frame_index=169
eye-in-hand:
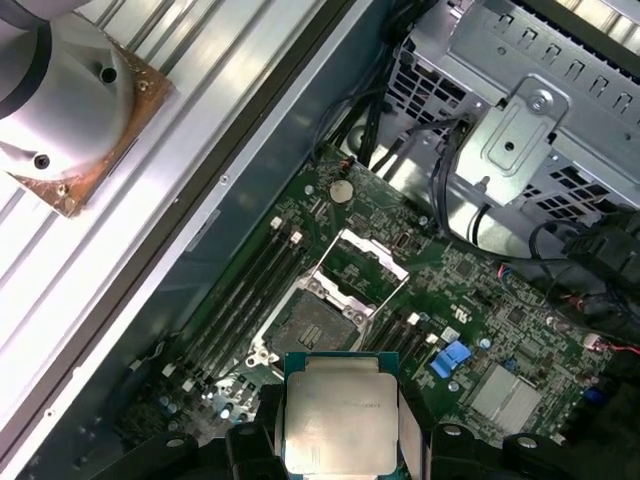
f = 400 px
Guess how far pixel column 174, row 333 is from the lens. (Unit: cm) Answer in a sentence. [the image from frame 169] The camera is separated from pixel column 174, row 333 by 33.1 cm.
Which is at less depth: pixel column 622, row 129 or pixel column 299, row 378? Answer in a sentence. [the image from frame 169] Of pixel column 622, row 129 and pixel column 299, row 378, the camera is closer to pixel column 299, row 378.
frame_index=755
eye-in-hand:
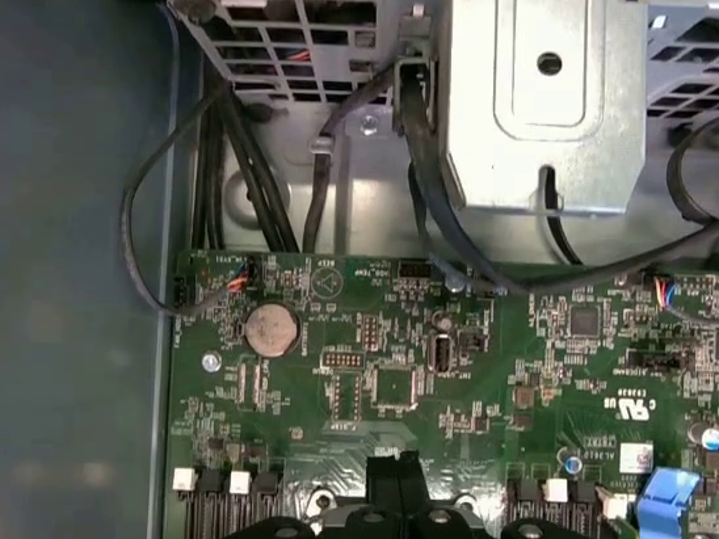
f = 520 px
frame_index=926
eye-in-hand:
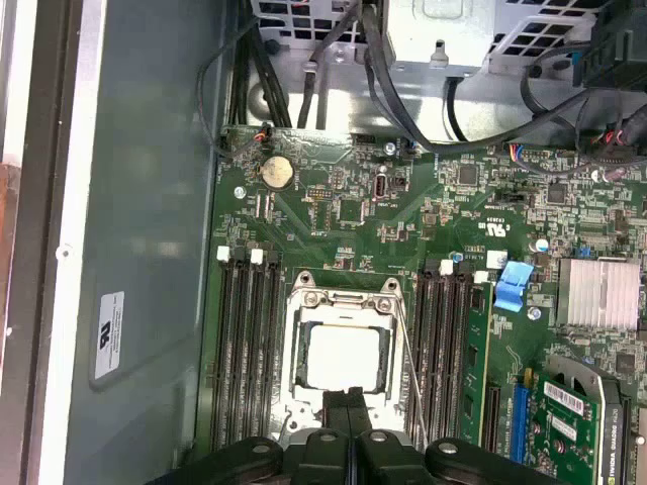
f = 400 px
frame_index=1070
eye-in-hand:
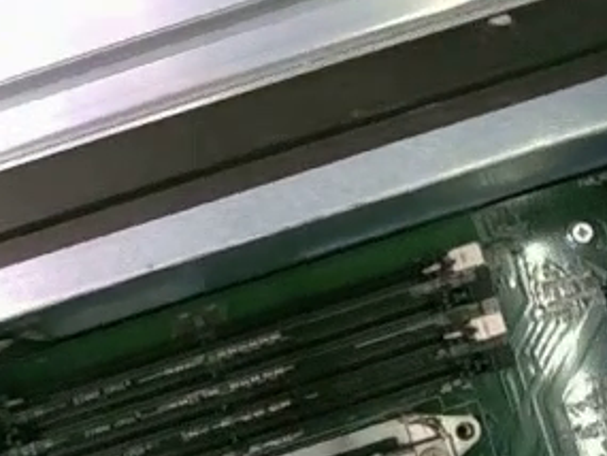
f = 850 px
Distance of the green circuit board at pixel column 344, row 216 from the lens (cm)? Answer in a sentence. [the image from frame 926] From the lens, the green circuit board at pixel column 344, row 216 is about 25.5 cm away.
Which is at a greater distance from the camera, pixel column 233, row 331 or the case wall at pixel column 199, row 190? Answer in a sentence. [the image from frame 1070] Given pixel column 233, row 331 and the case wall at pixel column 199, row 190, the farther one from the lens is pixel column 233, row 331.
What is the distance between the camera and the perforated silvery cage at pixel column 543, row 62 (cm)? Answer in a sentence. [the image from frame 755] The camera is separated from the perforated silvery cage at pixel column 543, row 62 by 12.9 cm.
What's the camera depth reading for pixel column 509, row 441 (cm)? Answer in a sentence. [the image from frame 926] From where the picture was taken, pixel column 509, row 441 is about 25.1 cm away.
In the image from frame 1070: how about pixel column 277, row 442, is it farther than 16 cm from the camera Yes.
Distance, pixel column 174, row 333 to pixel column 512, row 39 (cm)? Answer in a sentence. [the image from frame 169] The distance from pixel column 174, row 333 to pixel column 512, row 39 is 33.6 cm.
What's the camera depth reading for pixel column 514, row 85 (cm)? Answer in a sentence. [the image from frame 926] Seen from the camera, pixel column 514, row 85 lies at a depth of 24.7 cm.
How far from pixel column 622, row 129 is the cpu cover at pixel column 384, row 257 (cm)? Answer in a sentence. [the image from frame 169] The distance of the cpu cover at pixel column 384, row 257 from pixel column 622, row 129 is about 17.7 cm.
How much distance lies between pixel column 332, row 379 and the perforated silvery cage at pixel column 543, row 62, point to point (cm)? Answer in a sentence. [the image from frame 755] A straight line from pixel column 332, row 379 to the perforated silvery cage at pixel column 543, row 62 would be 13.5 cm long.
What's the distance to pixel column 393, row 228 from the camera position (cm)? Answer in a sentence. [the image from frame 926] The camera sees pixel column 393, row 228 at a depth of 25.5 cm.
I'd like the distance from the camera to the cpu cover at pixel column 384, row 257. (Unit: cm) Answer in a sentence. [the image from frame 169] The camera sees the cpu cover at pixel column 384, row 257 at a depth of 28.7 cm.
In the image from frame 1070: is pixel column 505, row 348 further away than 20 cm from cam Yes.
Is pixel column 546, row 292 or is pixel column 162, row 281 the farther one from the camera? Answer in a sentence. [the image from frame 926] Given pixel column 546, row 292 and pixel column 162, row 281, the farther one from the lens is pixel column 546, row 292.
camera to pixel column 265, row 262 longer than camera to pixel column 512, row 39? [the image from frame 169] Yes.
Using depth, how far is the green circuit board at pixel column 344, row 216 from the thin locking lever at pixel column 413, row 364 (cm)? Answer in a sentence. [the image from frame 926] The Euclidean distance from the green circuit board at pixel column 344, row 216 to the thin locking lever at pixel column 413, row 364 measures 10.2 cm.
